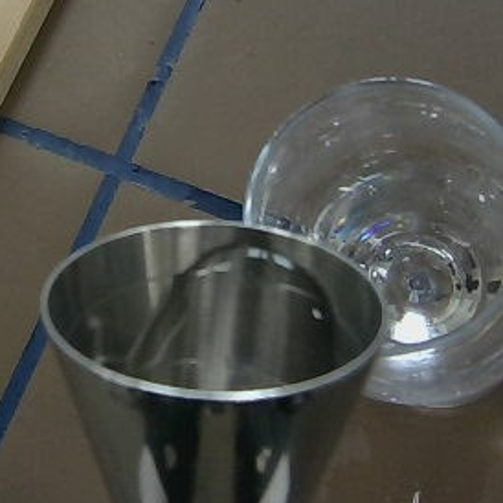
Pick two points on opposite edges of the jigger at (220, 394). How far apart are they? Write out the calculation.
True span ≈ 5.6 cm
Edge pixels: (72, 394), (358, 394)
Apparent span = 358 - 72 = 286 px
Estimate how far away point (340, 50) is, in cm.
41.7
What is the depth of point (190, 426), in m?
0.155
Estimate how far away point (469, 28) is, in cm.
39.8
